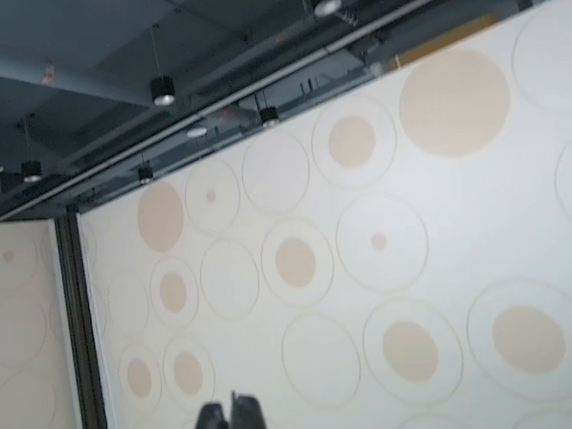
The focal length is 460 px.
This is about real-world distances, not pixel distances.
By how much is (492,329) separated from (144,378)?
52.0cm

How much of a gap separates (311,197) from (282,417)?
0.875 feet

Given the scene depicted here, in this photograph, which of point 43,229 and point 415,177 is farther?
point 43,229

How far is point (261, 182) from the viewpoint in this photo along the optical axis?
0.616 metres

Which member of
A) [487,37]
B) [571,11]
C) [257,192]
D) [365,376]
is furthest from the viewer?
[257,192]

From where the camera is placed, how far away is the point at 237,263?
643mm

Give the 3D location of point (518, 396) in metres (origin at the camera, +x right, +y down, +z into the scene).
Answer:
(0.216, 0.158, 0.490)

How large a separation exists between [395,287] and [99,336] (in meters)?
0.538

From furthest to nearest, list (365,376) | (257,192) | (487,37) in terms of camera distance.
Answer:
1. (257,192)
2. (365,376)
3. (487,37)

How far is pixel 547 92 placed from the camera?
1.493 ft

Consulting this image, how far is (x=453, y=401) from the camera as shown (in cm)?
51.8

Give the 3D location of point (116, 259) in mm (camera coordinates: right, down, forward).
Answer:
(-296, 70, 771)

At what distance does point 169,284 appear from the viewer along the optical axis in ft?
2.330

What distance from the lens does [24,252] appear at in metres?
0.755

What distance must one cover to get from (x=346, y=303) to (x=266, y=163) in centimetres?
19.1

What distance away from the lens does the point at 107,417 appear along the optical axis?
796mm

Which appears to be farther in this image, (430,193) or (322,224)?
(322,224)

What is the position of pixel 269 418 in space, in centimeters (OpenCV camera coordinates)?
(-2.7, 24.5, 63.2)

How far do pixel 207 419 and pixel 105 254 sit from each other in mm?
761

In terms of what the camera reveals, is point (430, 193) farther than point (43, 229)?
No

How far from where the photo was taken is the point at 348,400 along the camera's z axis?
575 millimetres

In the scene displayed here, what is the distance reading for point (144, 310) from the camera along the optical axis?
2.433 ft

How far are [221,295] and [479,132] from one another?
0.383m
